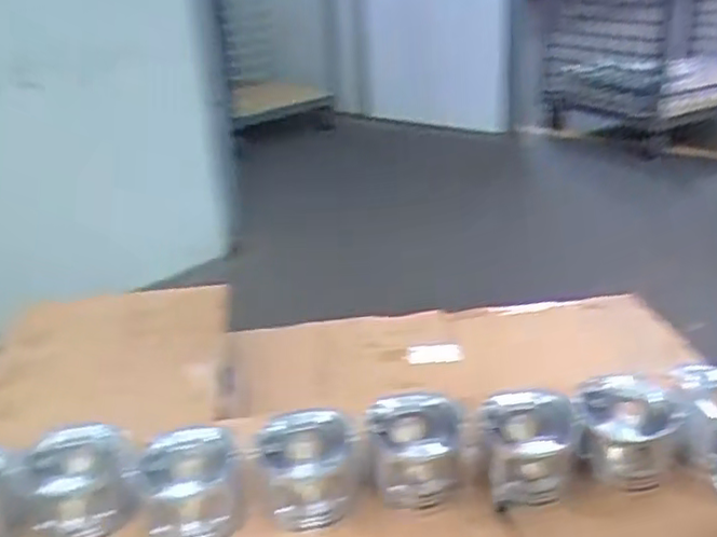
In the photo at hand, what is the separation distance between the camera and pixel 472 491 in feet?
2.730

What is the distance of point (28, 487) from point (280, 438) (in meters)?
0.263

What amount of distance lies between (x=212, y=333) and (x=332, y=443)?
580 millimetres

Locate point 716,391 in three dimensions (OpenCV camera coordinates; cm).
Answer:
(43.3, 15.0, 85.5)

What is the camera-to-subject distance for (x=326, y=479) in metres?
0.744

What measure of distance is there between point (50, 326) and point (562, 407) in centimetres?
80.0

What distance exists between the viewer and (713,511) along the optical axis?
75.6 cm

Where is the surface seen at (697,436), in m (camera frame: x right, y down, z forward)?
(0.379, 0.188, 0.791)

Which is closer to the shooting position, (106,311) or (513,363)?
(106,311)

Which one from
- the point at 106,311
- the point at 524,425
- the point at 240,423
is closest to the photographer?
the point at 524,425

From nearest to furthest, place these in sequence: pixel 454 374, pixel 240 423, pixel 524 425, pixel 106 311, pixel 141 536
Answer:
1. pixel 141 536
2. pixel 524 425
3. pixel 240 423
4. pixel 106 311
5. pixel 454 374

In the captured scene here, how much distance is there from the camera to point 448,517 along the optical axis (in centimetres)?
77.8

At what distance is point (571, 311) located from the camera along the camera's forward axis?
1.435 m

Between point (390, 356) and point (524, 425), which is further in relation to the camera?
point (390, 356)

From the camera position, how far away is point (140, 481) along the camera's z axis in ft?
2.493

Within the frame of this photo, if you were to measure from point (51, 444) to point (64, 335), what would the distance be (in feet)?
1.294

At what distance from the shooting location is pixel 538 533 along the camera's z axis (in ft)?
2.452

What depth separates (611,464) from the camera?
0.794 metres

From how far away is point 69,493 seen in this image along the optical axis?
2.400 ft

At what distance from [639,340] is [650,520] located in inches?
31.18

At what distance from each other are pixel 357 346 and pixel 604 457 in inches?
23.69

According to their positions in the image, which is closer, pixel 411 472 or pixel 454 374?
pixel 411 472

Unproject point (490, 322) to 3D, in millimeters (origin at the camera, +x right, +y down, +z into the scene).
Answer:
(265, 109, 1414)
